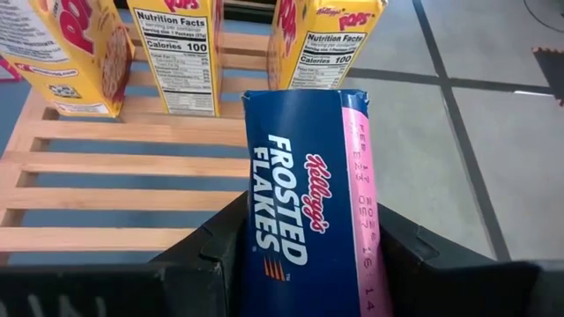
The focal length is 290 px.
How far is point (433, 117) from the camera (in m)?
1.334
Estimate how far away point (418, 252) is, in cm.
6.1
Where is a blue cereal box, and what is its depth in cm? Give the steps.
Position in the image: (314, 276)
Edges: (248, 203), (375, 203)
Size in pixels = 375 - 248 = 127 px
Physical size ~ 3.4 cm
Distance from the camera = focal length * physical size / size in pixels = 290 * 3.4 / 127 = 7.8 cm
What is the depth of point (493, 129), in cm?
137.9
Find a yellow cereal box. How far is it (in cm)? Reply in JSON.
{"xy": [67, 47], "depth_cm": 15.9}
